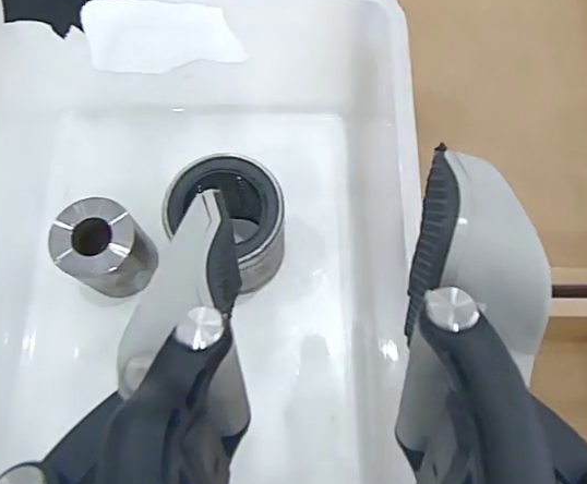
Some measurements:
In terms of distance from the camera, does the spot at pixel x=307, y=195 exceed the white label near x=164, y=38? Write 1 for yes and 0 for no.

1

In terms of distance from the camera, does the spot at pixel x=106, y=191 exceed the metal bushing near x=99, y=247? Write 1 for yes and 0 for no.

1

In terms of distance from the camera, does the spot at pixel x=285, y=56 exceed the spot at pixel x=256, y=184? Write 1 for yes and 0 for no.

1

Can you tell how far the spot at pixel x=304, y=79 is from the camera?

approx. 0.292 m

What depth would a depth sensor at the camera report for the spot at pixel x=152, y=108?

approx. 0.319 m

